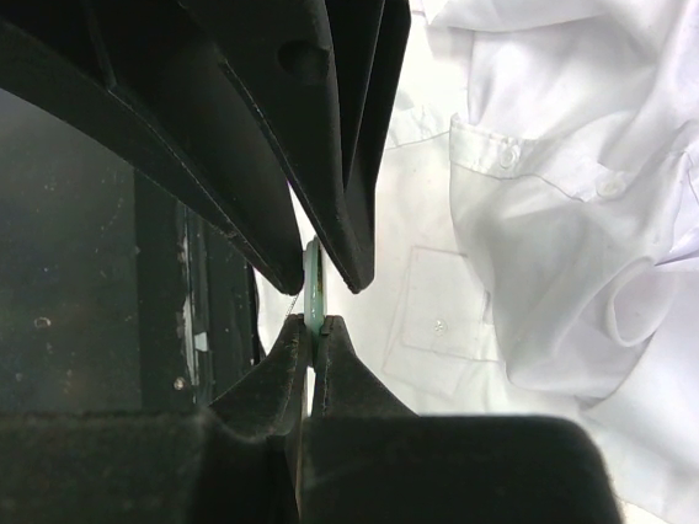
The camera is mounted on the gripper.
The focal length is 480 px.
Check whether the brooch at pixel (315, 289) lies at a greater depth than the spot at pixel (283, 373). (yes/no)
Yes
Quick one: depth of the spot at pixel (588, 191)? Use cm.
25.8
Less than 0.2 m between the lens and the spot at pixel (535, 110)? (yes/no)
No
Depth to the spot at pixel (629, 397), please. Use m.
0.254
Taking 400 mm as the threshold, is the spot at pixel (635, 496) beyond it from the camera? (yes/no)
No
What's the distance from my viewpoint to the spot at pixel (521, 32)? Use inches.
13.0
